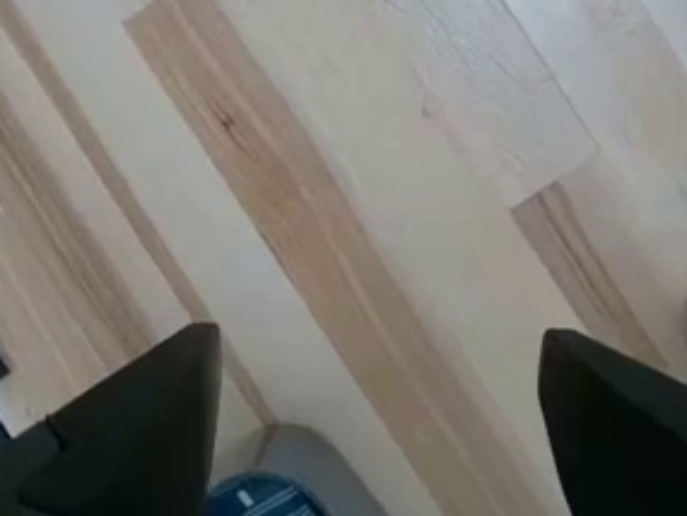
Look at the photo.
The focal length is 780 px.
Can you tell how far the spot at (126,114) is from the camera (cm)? Depth: 31.9cm.
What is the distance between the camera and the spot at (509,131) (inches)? It's 12.3in away.
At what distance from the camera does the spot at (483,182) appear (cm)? 31.5cm.
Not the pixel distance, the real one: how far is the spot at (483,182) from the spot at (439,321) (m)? About 0.059m, straight-line.
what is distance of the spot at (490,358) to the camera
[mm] 322mm, roughly.
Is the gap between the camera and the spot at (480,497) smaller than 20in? Yes.
